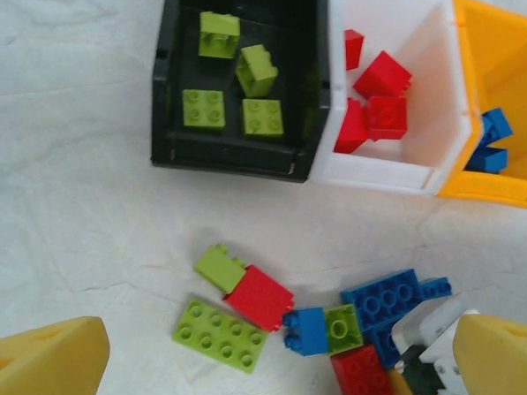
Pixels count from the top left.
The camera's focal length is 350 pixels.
<question>Is it untrue that the blue brick seen at column 383, row 300 is not right of the lime green lego seen at column 207, row 330?</question>
<answer>yes</answer>
<question>Measured horizontally, which is nearer the left border of the photo: the lime green lego seen at column 207, row 330 or the blue brick seen at column 383, row 300?</question>
<answer>the lime green lego</answer>
